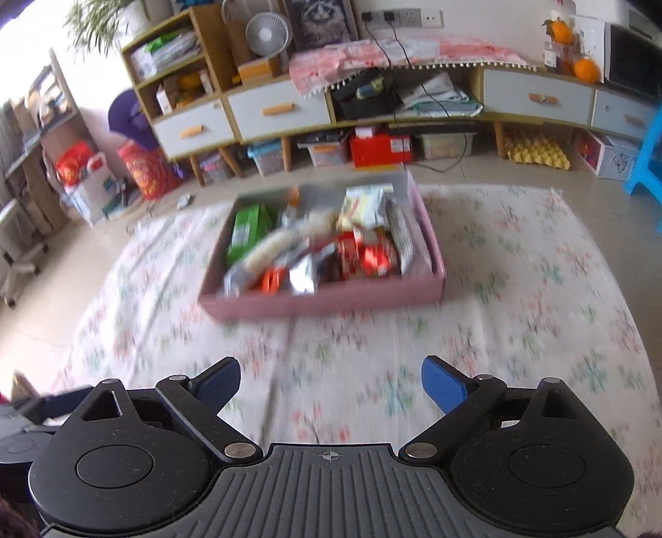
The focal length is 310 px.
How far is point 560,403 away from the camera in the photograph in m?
0.067

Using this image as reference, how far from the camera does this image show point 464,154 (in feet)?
3.384

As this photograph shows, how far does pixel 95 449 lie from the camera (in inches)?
1.76

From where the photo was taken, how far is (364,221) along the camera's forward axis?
327mm

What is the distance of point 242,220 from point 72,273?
59.14 inches

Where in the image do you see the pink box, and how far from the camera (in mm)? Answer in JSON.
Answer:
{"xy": [323, 299], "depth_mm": 293}

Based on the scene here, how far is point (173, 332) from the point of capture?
33.9 centimetres

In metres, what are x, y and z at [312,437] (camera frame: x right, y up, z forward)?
(-0.017, -0.127, 0.237)

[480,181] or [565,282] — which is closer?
[565,282]

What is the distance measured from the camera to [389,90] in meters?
0.895

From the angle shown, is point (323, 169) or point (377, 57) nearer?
point (377, 57)

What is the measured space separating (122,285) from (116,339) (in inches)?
4.47

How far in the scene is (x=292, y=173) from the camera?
119.5 centimetres

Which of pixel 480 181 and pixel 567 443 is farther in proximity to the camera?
pixel 480 181

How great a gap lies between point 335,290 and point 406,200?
209 mm

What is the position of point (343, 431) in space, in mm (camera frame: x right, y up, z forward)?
(10, -121, 236)

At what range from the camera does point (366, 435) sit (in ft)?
0.757

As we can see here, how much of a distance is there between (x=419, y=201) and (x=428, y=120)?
0.781 metres
